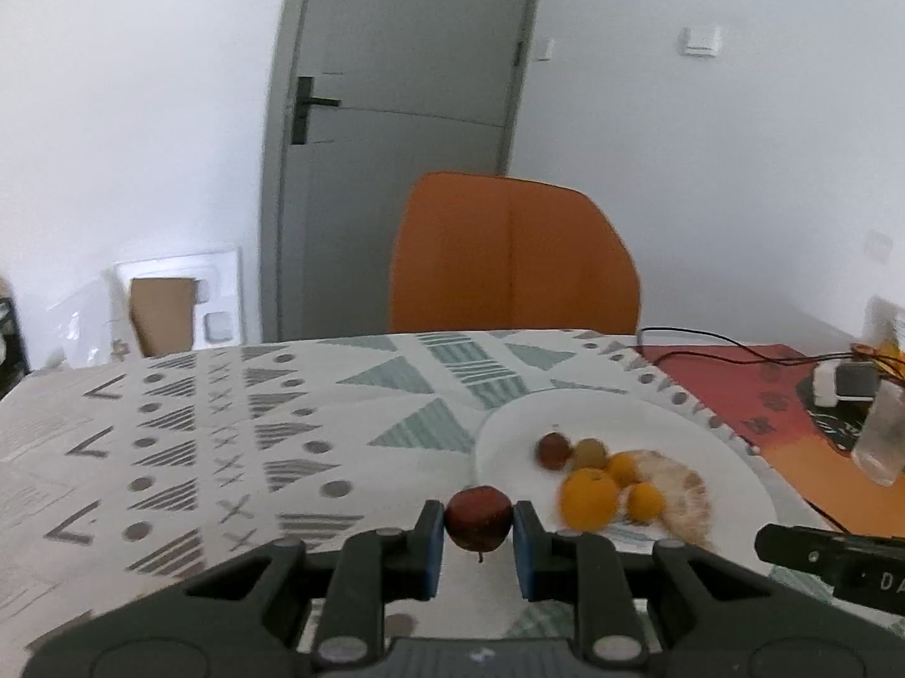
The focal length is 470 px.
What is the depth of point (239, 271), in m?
1.410
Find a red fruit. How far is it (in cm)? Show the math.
Location: (553, 450)
Endpoints: (541, 467), (564, 435)
Span in pixels = √((564 - 541)² + (467 - 435)²) = 39 px
Actual span ≈ 2.7 cm
Depth = focal length · actual span / span in pixels = 470 · 2.7 / 39 = 32.5 cm
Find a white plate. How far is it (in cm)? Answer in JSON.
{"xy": [725, 460], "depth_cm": 31.8}
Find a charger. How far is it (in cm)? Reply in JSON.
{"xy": [844, 381], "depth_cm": 51.4}
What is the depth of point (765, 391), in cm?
55.0
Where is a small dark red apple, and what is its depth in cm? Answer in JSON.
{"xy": [478, 518], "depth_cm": 13.5}
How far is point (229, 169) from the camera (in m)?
1.227
